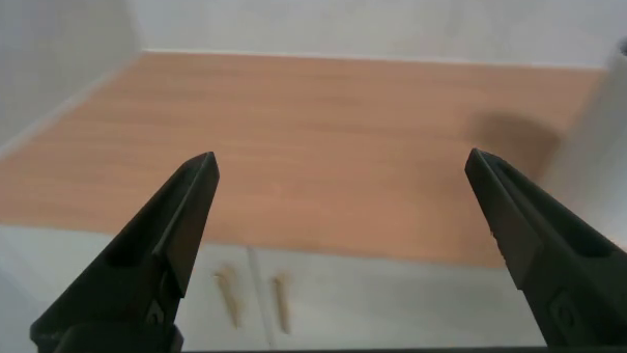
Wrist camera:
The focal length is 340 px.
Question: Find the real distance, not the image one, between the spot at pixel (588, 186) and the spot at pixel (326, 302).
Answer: About 38 cm

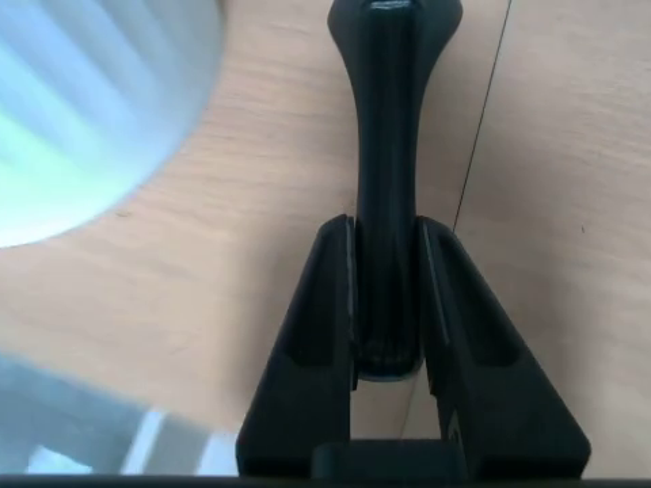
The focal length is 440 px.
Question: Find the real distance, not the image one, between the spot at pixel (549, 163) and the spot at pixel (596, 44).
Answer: About 8 cm

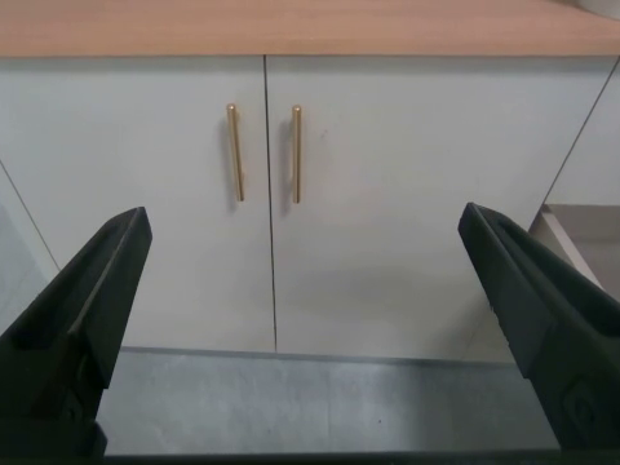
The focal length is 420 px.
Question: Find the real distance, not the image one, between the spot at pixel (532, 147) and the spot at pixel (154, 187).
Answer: About 55 cm

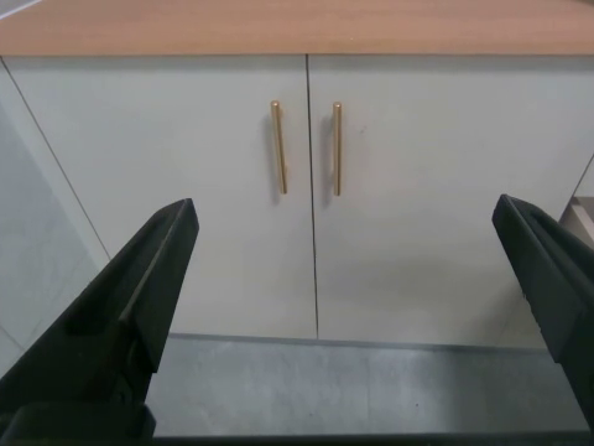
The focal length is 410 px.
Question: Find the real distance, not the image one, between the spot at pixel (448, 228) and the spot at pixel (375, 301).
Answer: About 25 cm

